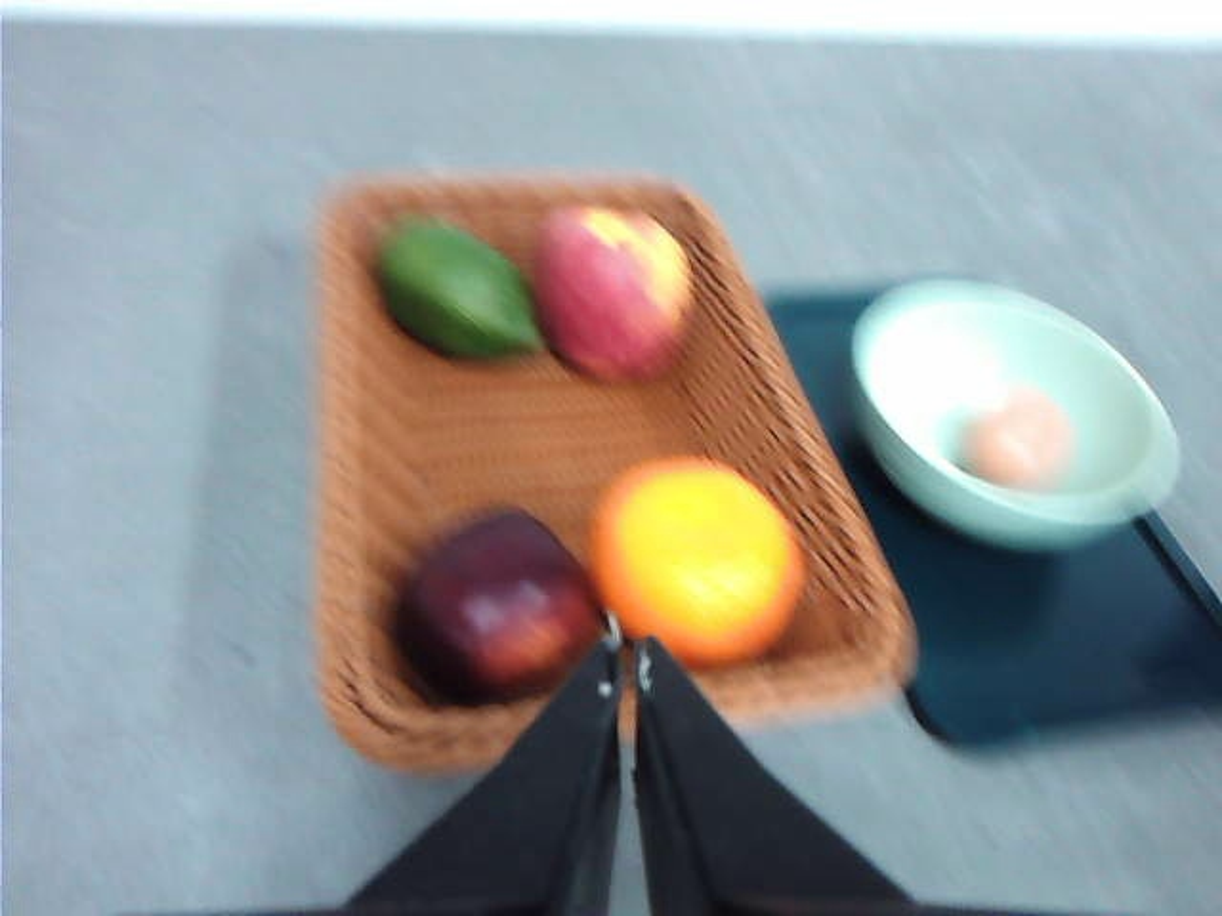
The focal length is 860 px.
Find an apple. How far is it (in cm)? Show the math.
Location: (613, 275)
Endpoints: (612, 210), (612, 378)
Apparent size = 378 - 210 = 168 px
Real size ≈ 8.0 cm
Distance = focal length * real size / apparent size = 860 * 8.0 / 168 = 41.0 cm
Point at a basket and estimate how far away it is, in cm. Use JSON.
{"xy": [434, 437], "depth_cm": 39.9}
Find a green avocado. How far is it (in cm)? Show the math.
Location: (455, 294)
Endpoints: (380, 252), (541, 340)
Apparent size = sqrt((541 - 380)^2 + (340 - 252)^2) = 183 px
Real size ≈ 8.4 cm
Distance = focal length * real size / apparent size = 860 * 8.4 / 183 = 39.5 cm
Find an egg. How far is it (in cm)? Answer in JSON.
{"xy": [1016, 447], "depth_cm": 43.1}
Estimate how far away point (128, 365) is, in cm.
42.0
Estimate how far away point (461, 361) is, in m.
0.429
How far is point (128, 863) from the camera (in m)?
0.281
